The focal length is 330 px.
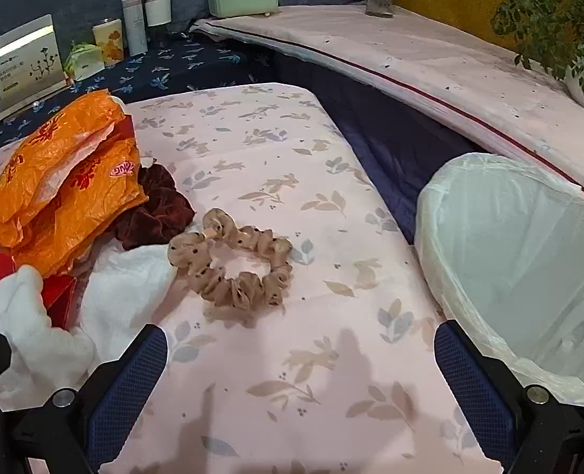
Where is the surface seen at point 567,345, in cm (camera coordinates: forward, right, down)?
(25.1, 29.8, 12.0)

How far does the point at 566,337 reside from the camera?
0.259m

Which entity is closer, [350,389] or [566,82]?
[350,389]

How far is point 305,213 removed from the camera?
25.0 centimetres

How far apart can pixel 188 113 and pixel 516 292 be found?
0.477 m

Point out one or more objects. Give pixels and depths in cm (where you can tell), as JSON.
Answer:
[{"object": "beige scrunchie", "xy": [236, 261], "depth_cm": 21.9}, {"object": "dark red scrunchie", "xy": [156, 208], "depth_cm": 20.6}, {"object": "white cloth", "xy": [33, 325], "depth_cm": 11.6}, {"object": "pink shelf", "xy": [487, 91]}, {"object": "white liner", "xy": [541, 272], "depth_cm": 31.0}]

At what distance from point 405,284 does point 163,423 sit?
16.3 centimetres

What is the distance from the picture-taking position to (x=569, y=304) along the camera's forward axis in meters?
0.267

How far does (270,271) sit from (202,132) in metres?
0.211

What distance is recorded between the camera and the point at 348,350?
17.3 cm

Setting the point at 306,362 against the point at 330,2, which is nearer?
the point at 306,362

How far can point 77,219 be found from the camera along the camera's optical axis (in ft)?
0.551

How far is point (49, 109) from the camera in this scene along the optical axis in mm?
548

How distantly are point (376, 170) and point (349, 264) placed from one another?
0.554m

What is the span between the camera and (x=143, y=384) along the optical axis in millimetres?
89

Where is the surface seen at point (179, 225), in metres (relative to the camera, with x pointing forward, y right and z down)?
(0.206, -0.073, -0.007)

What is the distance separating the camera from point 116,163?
17.9 centimetres

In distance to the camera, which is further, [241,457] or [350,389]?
[350,389]
